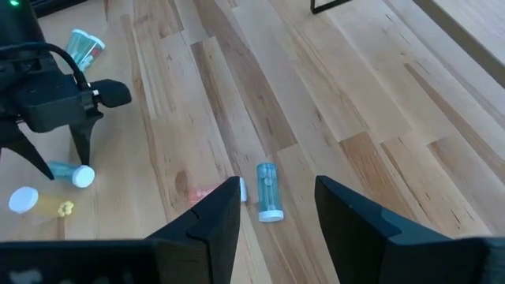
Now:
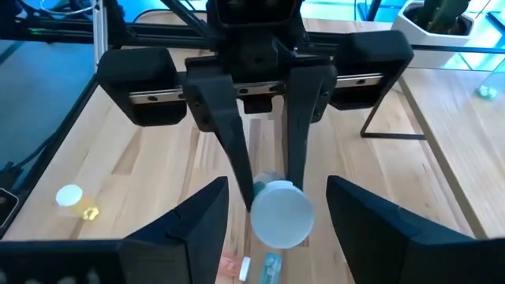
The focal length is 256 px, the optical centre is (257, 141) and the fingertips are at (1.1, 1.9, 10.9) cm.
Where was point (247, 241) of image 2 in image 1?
[234, 164]
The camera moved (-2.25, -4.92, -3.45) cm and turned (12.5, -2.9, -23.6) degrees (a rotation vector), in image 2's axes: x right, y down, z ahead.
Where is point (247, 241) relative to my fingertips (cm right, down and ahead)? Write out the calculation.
In image 1: (234, 164)
Lens distortion: small
Without the rotation = (234, 164) rotated by (-12.5, 2.9, 23.6) degrees = (227, 211)
Shift in y = 211 - 241 = -30 px
Pixels from centre = 211 - 141 = 70 px
Depth = (focal length · move down - pixels from centre · move ahead) / shift = (256 · (-4.92) - 70 · (-3.45)) / (-30) = (-1259.52 - (-241.5)) / (-30) = -1018.02 / (-30) = 33.9 cm
Right of the camera = (x - centre x) · depth / focal length = (247 - 257) · 33.9 / 256 = -1.3 cm
Down from the camera = (y - centre y) · depth / focal length = (241 - 141) · 33.9 / 256 = 13.2 cm
From the fingertips = (right, down, depth) - fingertips = (-1.3, 13.2, 33.9) - (1.1, 1.9, 10.9) = (-2.4, 11.3, 23.0) cm
Is that point where the fingertips would close? no
